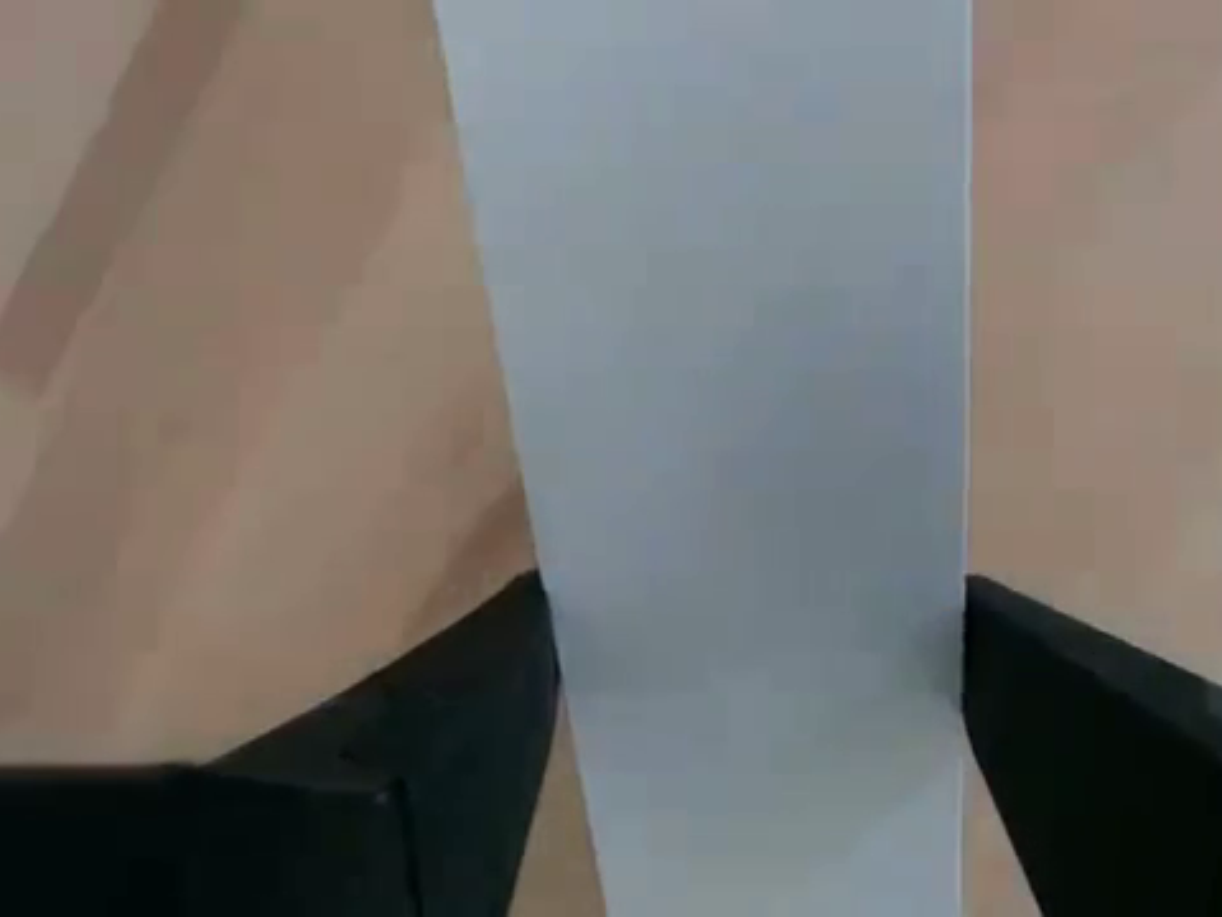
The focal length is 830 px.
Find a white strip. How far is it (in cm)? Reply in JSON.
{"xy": [716, 141], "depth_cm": 7.5}
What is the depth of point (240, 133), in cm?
16.1
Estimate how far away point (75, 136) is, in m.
0.162
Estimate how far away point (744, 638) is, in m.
0.094
